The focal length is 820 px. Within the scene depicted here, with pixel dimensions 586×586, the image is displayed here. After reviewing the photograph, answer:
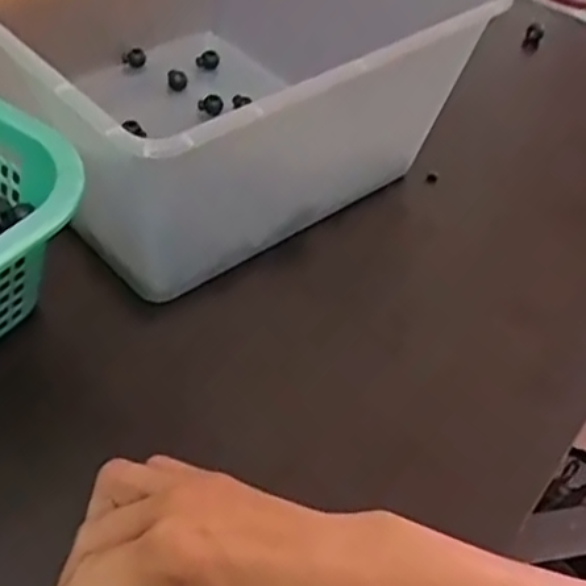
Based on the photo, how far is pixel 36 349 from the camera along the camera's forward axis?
0.484 m

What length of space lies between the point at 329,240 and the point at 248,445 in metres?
0.159

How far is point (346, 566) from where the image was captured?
1.080 feet

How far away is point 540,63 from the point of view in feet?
2.584

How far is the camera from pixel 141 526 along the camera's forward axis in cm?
33.4

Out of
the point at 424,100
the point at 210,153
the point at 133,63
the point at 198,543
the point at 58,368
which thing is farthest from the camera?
the point at 133,63

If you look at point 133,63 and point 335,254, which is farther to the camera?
point 133,63

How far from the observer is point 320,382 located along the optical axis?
533 millimetres

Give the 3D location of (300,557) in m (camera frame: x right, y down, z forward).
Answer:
(0.003, 0.106, 0.326)

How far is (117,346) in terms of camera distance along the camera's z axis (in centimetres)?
50.7

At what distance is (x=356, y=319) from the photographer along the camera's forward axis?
53.3 centimetres

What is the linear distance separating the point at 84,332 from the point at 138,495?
170 mm

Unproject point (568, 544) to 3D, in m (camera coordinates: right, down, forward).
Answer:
(0.233, 0.215, 0.716)

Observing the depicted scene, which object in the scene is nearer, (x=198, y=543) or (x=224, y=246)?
(x=198, y=543)

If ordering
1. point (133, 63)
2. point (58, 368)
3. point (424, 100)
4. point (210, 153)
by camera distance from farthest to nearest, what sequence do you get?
point (133, 63), point (424, 100), point (58, 368), point (210, 153)

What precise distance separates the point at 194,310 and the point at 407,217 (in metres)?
0.179

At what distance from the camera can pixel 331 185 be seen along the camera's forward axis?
0.547 metres

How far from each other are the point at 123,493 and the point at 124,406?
139 millimetres

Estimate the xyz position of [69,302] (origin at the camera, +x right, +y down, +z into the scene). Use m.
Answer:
(-0.141, 0.006, 0.509)

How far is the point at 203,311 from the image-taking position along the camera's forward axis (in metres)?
0.530

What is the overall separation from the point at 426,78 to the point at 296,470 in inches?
10.32

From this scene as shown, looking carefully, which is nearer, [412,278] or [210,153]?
[210,153]

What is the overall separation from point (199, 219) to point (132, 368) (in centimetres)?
10.8
